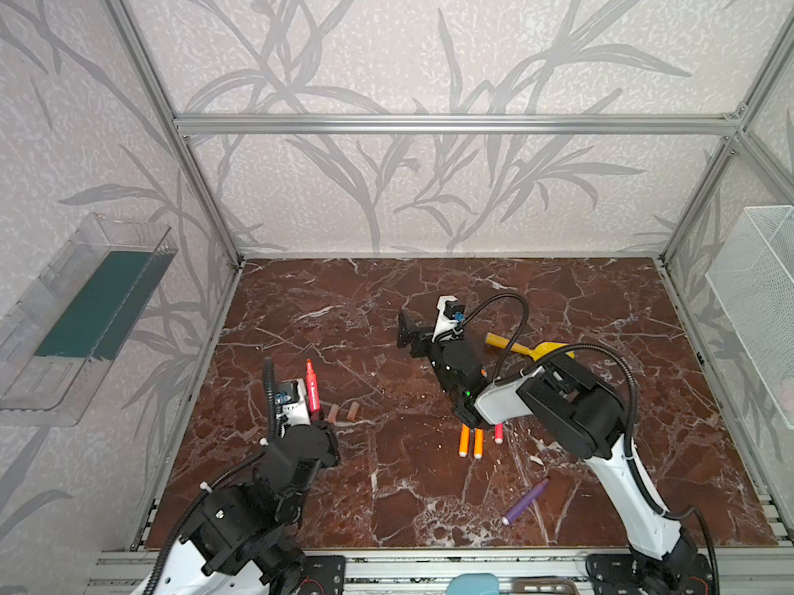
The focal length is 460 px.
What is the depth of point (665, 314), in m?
1.13
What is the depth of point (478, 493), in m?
0.85
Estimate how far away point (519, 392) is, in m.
0.63
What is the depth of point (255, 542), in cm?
51.4
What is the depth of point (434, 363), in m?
0.88
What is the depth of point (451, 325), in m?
0.86
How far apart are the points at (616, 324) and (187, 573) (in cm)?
96.3
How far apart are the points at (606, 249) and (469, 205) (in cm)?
42.8
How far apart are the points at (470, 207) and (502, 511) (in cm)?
70.7
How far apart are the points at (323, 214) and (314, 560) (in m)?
0.78
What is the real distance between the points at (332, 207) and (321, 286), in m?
0.21
